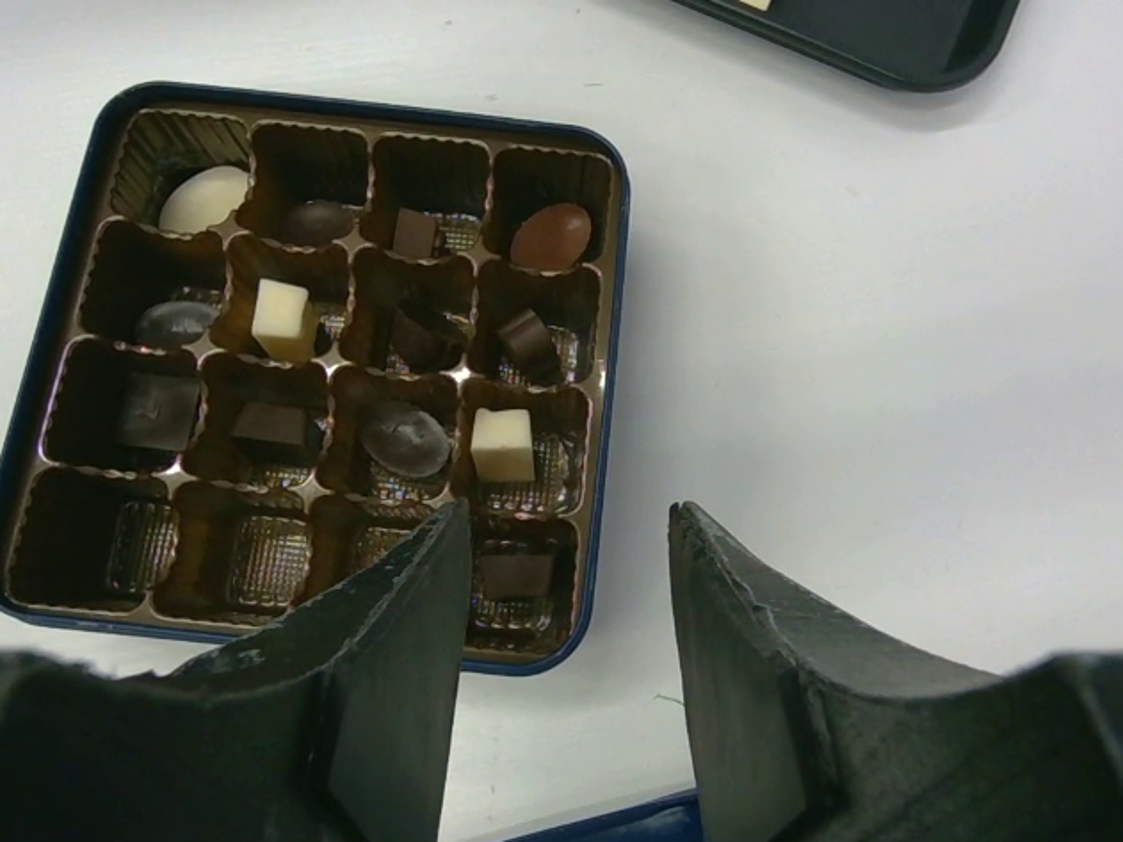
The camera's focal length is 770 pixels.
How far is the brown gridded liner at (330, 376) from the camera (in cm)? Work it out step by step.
Physical size ≈ 17.6 cm
Endpoints: (61, 350), (605, 403)
Apparent size = sqrt((605 - 61)^2 + (403 - 350)^2) = 547 px
Depth = focal length * physical size / apparent size = 770 * 17.6 / 547 = 24.8 cm
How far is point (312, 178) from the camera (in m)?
0.294
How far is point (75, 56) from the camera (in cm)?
33.0
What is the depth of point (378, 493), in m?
0.278
